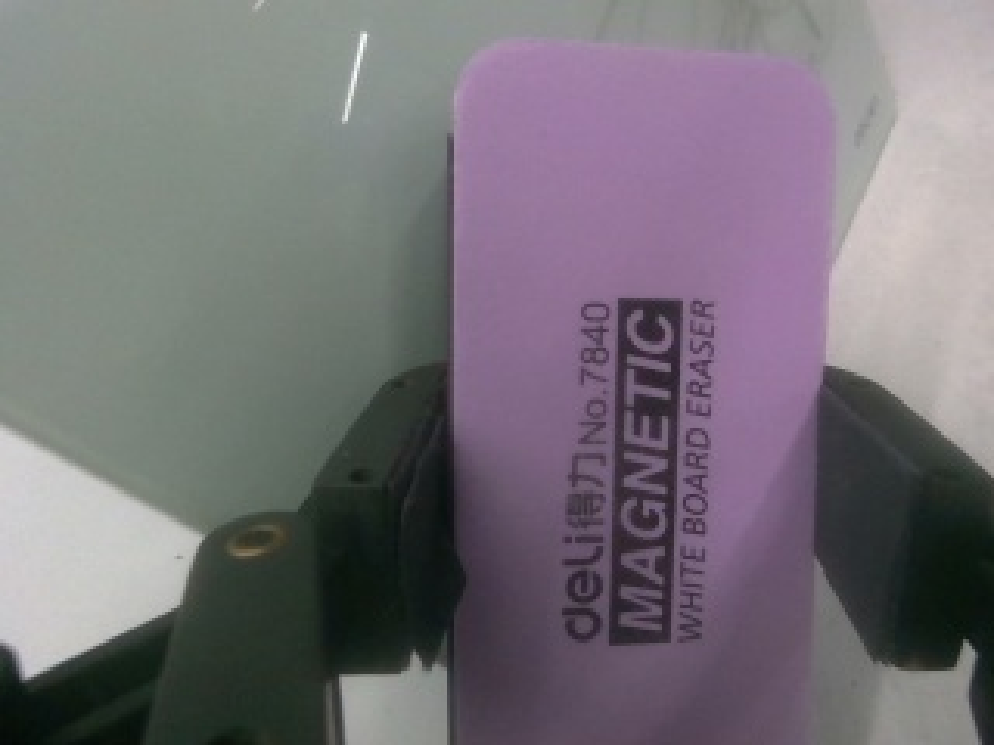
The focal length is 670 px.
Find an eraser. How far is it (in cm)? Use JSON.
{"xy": [644, 156], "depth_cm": 7.9}
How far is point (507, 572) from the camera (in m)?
0.076
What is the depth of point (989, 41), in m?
0.231
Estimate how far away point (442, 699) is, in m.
0.151
